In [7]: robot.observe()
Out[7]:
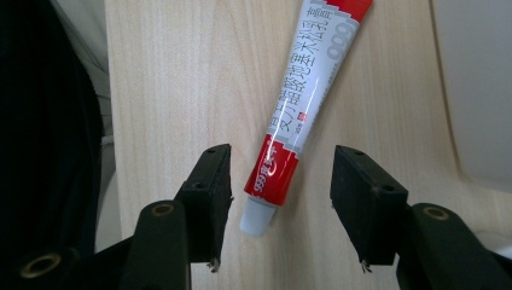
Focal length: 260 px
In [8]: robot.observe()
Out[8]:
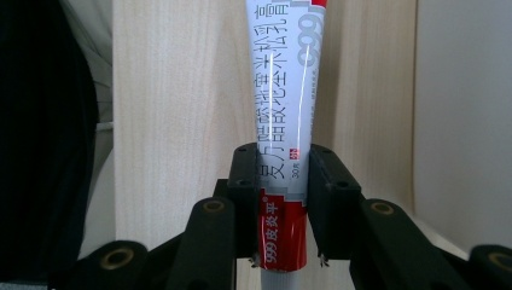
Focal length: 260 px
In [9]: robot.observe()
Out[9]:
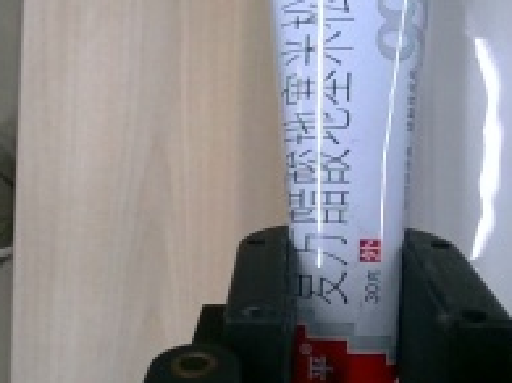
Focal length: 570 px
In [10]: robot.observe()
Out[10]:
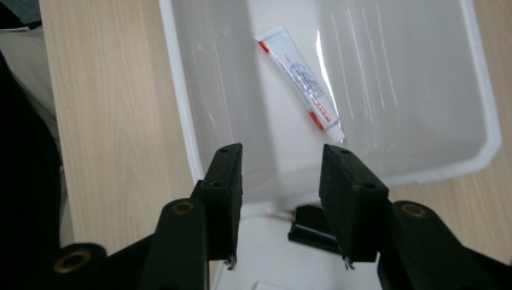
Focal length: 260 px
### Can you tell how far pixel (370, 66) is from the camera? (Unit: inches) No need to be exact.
11

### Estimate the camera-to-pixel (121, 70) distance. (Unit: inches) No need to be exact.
11

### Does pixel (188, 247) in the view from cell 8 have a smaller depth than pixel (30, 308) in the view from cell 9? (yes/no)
Yes

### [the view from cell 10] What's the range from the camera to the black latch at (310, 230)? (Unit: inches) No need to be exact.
10

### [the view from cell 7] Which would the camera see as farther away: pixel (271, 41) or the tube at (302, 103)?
pixel (271, 41)

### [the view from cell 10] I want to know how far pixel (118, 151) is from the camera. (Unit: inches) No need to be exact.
11

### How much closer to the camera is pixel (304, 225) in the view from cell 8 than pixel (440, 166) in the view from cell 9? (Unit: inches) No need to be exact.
8

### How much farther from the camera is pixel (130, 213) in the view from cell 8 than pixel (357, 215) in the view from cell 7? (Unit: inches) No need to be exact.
3

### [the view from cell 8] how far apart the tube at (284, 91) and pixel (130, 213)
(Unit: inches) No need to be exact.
5

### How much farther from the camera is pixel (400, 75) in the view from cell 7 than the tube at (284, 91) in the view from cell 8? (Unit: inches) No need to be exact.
2

